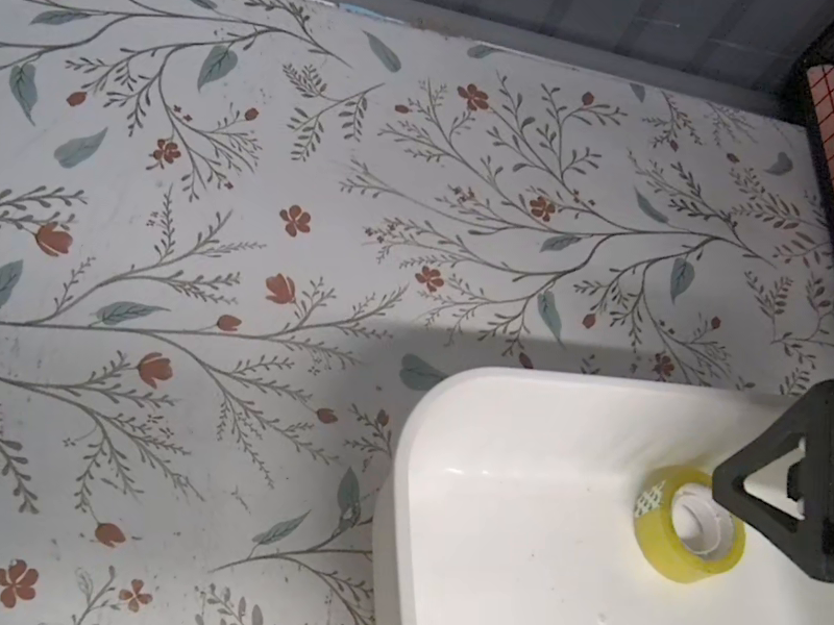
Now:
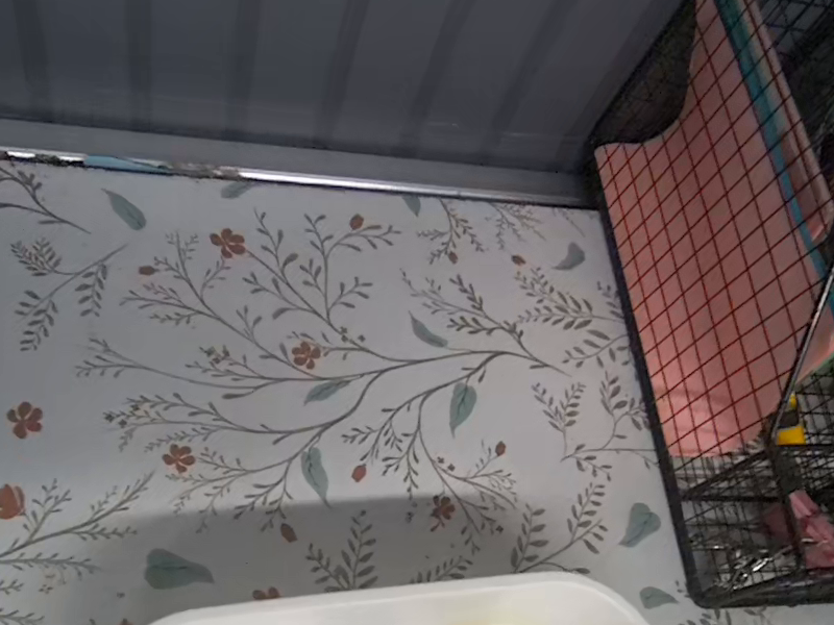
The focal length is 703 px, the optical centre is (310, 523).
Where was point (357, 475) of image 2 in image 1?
[587, 322]
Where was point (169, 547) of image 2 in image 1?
[421, 355]
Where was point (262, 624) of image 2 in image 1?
[547, 403]
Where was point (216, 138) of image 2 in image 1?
[453, 9]
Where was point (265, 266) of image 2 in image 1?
[506, 123]
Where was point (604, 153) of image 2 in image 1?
[818, 72]
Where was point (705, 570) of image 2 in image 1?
out of view
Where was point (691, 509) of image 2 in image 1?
out of view
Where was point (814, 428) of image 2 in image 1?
out of view
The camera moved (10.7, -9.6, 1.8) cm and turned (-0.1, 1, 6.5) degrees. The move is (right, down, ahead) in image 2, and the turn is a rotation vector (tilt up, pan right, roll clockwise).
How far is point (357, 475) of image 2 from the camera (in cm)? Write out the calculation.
Match in image 1: (587, 322)
Lens distortion: small, but non-square pixels can throw off triangulation
Estimated depth ≈ 36.5 cm
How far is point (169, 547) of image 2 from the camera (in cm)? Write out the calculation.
Match in image 1: (421, 355)
Lens distortion: small, but non-square pixels can throw off triangulation
Estimated depth ≈ 33.3 cm
